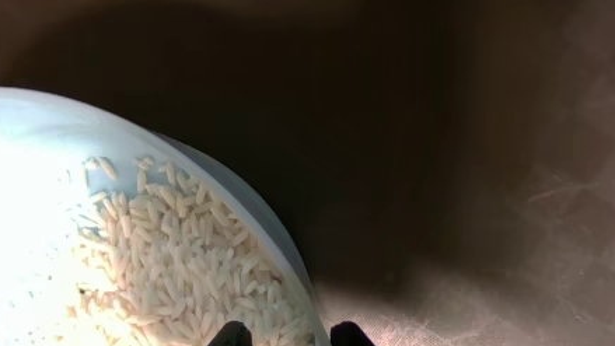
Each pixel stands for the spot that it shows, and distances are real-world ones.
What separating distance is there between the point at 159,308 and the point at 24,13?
0.274 feet

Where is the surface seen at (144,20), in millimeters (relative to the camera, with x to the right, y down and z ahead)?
(-40, -38, 111)

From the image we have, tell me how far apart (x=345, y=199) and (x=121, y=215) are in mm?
54

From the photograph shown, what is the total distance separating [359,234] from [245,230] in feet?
0.093

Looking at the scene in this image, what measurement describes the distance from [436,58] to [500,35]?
0.046 feet

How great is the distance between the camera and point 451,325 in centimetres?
11.2

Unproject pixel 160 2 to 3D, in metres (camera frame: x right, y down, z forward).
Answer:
(-0.036, -0.042, 0.110)

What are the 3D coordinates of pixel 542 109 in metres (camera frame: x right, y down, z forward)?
(0.052, -0.014, 0.103)

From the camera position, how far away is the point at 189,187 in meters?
0.103

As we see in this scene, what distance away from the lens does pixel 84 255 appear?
0.110 metres

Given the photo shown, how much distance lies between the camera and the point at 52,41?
115 mm

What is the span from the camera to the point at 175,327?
107 mm

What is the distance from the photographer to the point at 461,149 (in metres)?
0.106

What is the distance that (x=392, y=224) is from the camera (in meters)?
0.111

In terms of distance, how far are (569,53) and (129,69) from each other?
10.2 cm

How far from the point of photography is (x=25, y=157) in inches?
4.05

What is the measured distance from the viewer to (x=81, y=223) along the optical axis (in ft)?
0.357

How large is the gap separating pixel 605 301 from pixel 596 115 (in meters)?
0.043
